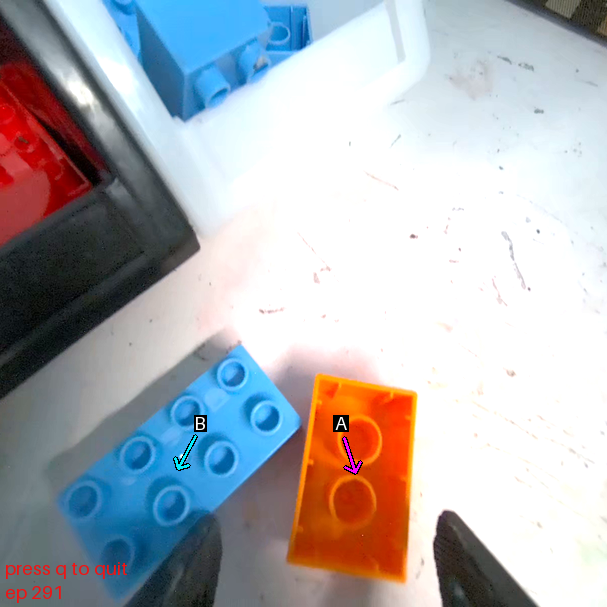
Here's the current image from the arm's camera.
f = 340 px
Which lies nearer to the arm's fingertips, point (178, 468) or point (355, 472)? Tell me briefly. Given point (178, 468) and point (355, 472), the closer one to the gripper is point (355, 472).
